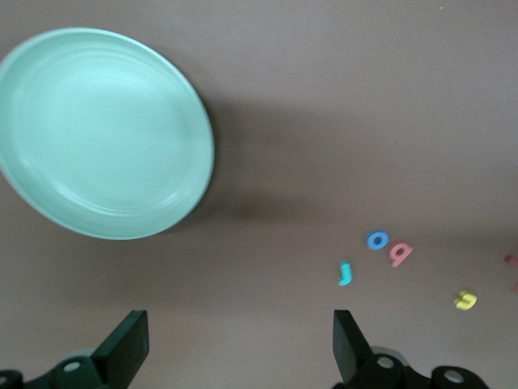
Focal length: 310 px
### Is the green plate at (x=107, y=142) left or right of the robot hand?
Left

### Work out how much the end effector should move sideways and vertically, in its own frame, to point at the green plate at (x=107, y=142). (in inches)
5.7 inches left; 4.1 inches up

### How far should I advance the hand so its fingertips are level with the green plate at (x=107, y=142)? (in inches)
6.2 inches

